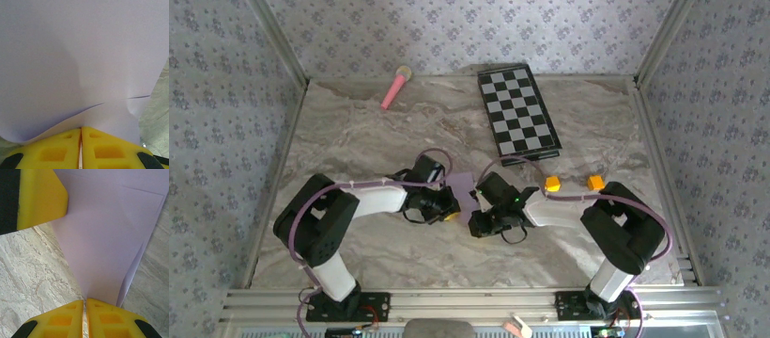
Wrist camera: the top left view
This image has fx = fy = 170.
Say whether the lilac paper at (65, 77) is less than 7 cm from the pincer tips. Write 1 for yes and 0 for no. 1
